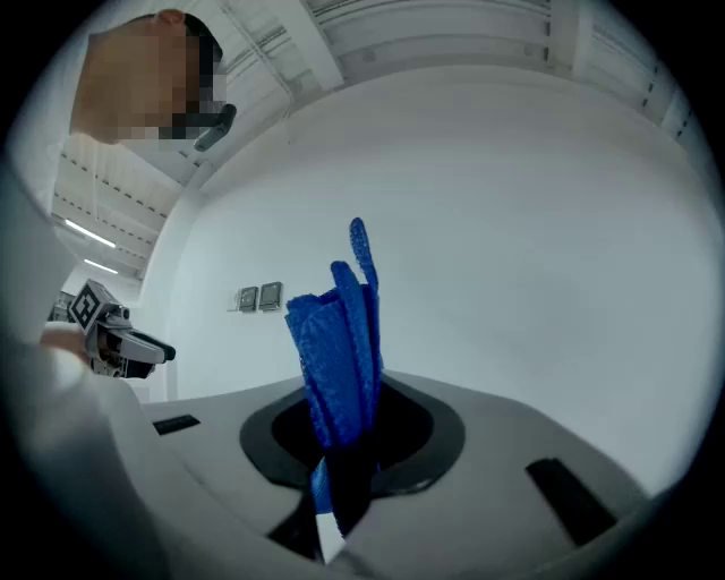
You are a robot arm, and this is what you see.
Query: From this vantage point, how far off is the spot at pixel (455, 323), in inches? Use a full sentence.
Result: Along the camera's viewing axis, the spot at pixel (455, 323) is 11 inches out.
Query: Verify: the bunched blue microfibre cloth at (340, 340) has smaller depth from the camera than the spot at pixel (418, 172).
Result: Yes
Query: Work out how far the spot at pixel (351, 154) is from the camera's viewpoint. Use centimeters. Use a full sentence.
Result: The spot at pixel (351, 154) is at a depth of 56 centimeters.
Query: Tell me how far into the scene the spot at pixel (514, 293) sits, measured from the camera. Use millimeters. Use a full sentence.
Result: The camera sees the spot at pixel (514, 293) at a depth of 240 millimeters.
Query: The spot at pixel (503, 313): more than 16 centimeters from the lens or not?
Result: Yes
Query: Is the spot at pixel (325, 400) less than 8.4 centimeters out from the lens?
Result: Yes
